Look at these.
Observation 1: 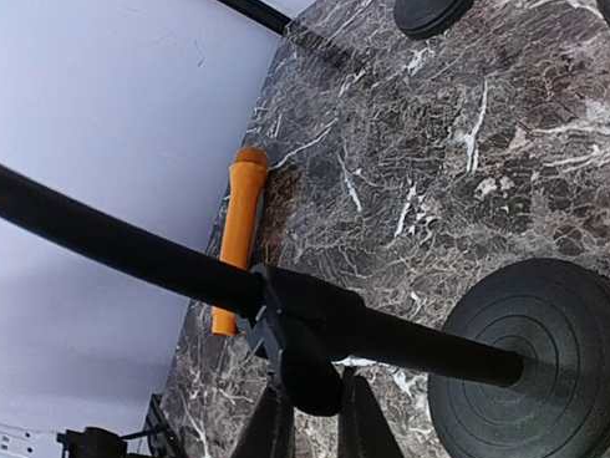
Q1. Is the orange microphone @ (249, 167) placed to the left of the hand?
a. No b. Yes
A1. b

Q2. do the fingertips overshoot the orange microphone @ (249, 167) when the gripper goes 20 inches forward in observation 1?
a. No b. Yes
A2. b

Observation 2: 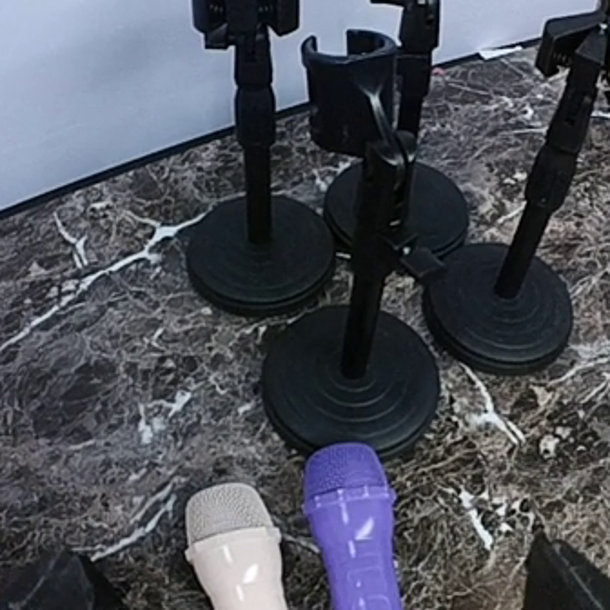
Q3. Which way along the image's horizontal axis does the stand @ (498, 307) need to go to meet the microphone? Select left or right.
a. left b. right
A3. a

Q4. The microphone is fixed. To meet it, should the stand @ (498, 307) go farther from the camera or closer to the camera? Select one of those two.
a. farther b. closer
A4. b

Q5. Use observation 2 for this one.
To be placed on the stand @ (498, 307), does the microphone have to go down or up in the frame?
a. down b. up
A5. b

